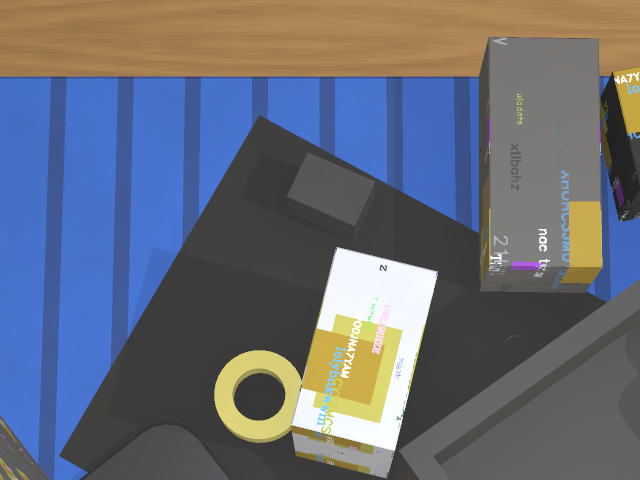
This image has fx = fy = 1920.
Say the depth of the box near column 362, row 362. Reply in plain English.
From the lens, the box near column 362, row 362 is about 41in away.

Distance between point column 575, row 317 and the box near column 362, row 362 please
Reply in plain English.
Between point column 575, row 317 and the box near column 362, row 362, the distance is 8in.

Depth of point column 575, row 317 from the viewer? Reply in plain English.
The range from the camera to point column 575, row 317 is 47in.

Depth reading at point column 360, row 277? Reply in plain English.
From the viewpoint of this photo, point column 360, row 277 is 41in away.

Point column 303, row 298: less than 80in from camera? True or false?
true

